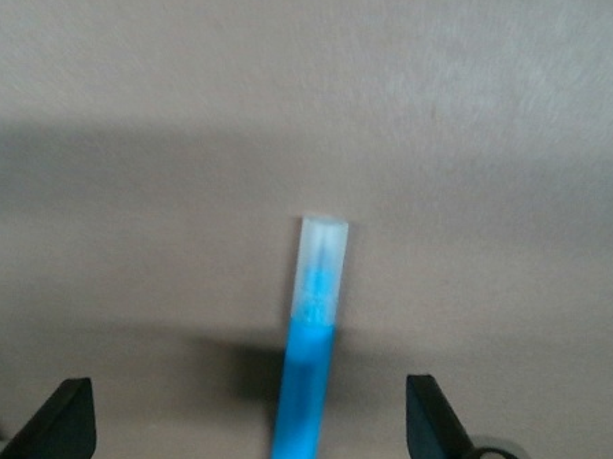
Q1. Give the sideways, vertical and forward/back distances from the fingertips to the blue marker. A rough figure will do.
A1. 2 cm right / 1 cm down / 2 cm forward

